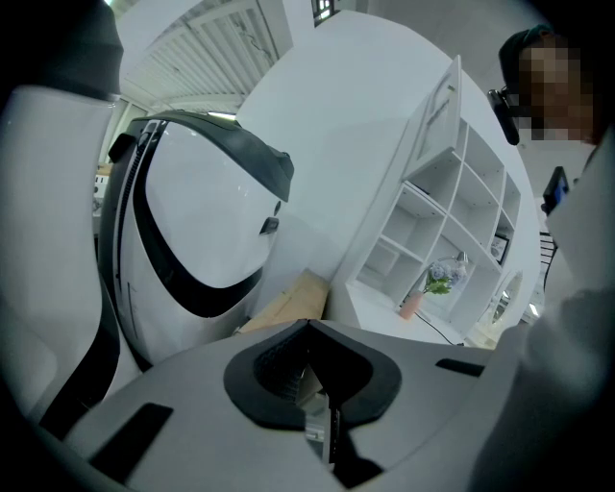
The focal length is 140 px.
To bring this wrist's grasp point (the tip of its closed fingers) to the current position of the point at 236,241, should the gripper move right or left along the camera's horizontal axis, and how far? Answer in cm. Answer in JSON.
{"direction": "left", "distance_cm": 17.7}

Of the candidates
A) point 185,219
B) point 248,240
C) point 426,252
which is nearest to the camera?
point 185,219

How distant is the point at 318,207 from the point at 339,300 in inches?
20.42

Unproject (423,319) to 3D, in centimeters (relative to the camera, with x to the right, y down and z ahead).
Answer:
(60.6, 37.2, 58.6)

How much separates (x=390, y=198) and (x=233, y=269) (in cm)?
64.7

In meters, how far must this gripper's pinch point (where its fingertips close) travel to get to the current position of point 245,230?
0.30

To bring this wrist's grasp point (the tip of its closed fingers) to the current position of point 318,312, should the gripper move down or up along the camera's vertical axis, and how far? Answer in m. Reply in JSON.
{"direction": "down", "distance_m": 0.158}

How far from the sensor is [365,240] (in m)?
0.63

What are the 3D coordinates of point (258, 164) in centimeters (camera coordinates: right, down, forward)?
(-10.9, -18.9, 29.4)

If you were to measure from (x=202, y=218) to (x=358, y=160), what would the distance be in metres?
0.84

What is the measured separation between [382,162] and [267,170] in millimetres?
742

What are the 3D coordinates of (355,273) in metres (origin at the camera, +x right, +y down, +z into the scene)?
(0.210, 0.110, 0.602)

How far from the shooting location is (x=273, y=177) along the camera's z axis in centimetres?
35.6

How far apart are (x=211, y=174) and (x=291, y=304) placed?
0.39 metres

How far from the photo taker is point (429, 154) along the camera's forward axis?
33.4 cm

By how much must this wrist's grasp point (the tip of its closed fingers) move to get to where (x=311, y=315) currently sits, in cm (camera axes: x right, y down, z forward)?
(0.9, 15.1, 30.3)

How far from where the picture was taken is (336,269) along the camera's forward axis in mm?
841

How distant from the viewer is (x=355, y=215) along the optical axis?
2.589 feet

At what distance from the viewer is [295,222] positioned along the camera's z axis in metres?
0.84

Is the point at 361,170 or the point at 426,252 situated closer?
the point at 426,252

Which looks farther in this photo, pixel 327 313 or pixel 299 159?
pixel 299 159

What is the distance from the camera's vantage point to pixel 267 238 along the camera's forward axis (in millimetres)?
533

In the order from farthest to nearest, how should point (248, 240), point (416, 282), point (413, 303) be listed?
point (416, 282) → point (413, 303) → point (248, 240)

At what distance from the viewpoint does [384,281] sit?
2.586 ft

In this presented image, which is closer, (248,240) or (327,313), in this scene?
(248,240)

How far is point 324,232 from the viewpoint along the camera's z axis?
826 millimetres

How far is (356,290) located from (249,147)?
0.60 meters
